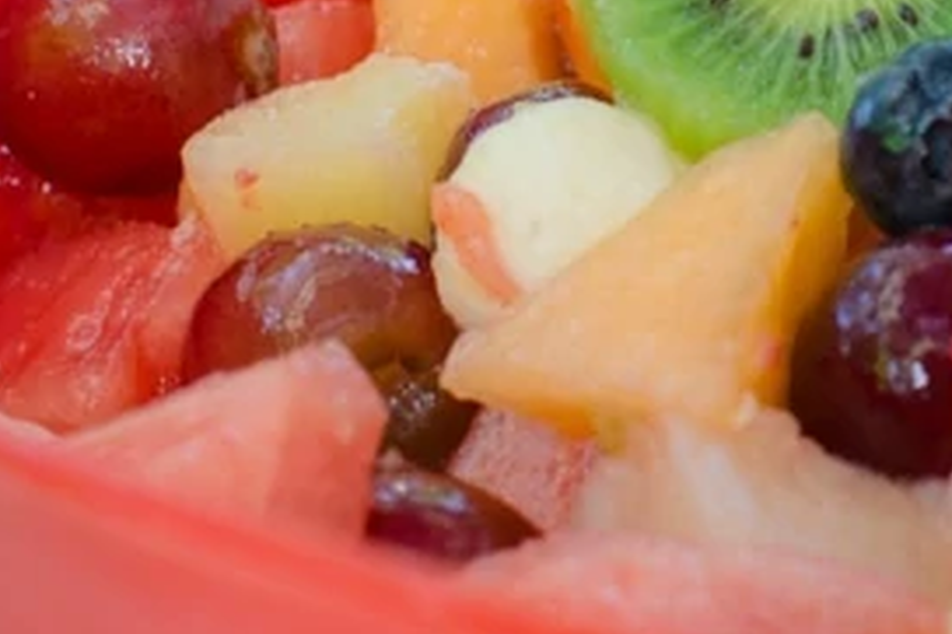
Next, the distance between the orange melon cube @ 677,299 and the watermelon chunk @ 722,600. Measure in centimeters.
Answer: 5.1 centimetres
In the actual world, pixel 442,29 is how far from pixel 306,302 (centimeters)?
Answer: 4.7 centimetres
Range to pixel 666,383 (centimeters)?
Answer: 34.4 centimetres
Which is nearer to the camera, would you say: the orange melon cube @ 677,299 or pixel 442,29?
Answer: the orange melon cube @ 677,299
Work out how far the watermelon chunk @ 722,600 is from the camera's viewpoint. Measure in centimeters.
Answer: 30.3 centimetres
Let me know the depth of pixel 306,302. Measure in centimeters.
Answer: 37.1 centimetres
